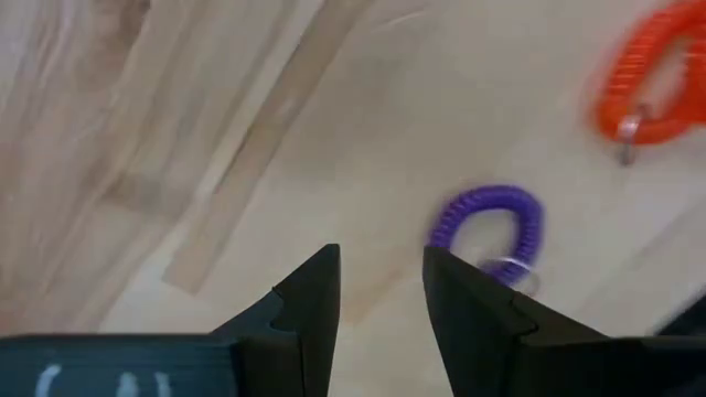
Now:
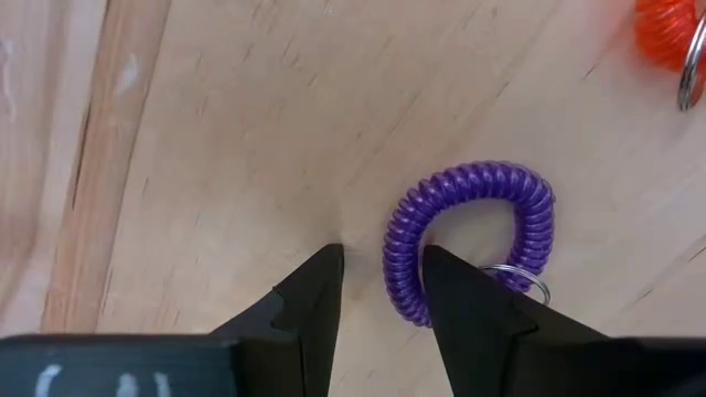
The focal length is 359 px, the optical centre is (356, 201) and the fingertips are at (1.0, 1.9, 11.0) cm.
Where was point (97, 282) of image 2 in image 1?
[216, 247]
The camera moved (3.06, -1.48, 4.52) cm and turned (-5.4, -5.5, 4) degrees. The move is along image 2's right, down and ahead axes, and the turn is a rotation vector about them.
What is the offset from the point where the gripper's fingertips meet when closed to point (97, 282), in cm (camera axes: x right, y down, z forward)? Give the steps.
Match in image 1: (216, 247)
Lens distortion: small
With the camera's turn undone = (216, 247) rotated by (5.4, 5.5, -4) degrees = (258, 220)
Disparity in x = 258 - 97 = 161 px
Pixels from centre = 258 - 356 = -98 px
Depth = (focal length · move right - pixels from centre · move ahead) / disparity = (359 · 3.06 - (-98) · 4.52) / 161 = (1098.54 - (-442.96)) / 161 = 1541.5 / 161 = 9.6 cm
Right of the camera = (x - centre x) · depth / focal length = (97 - 356) · 9.6 / 359 = -6.9 cm
Down from the camera = (y - centre y) · depth / focal length = (282 - 201) · 9.6 / 359 = 2.2 cm
From the fingertips = (right, down, depth) - fingertips = (-6.9, 2.2, 9.6) - (1.0, 1.9, 11.0) = (-7.9, 0.3, -1.4) cm
Between the fingers? no
